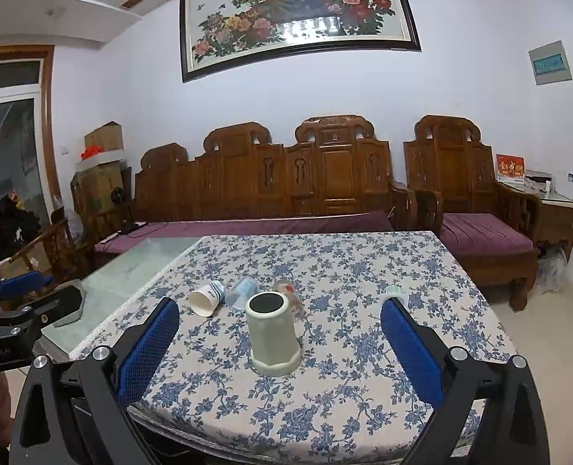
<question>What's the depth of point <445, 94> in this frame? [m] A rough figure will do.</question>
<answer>1.3</answer>
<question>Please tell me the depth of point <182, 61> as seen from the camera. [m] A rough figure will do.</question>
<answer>1.6</answer>
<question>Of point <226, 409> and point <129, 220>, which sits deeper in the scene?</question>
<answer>point <129, 220></answer>
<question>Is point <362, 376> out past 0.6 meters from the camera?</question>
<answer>no</answer>
